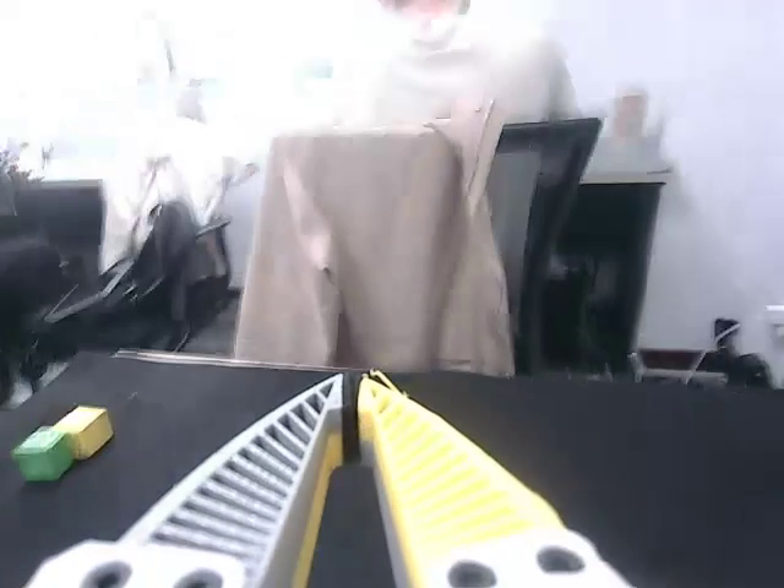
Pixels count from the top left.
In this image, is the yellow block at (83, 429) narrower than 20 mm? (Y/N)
N
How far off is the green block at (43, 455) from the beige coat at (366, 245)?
Straight line: 424 mm.
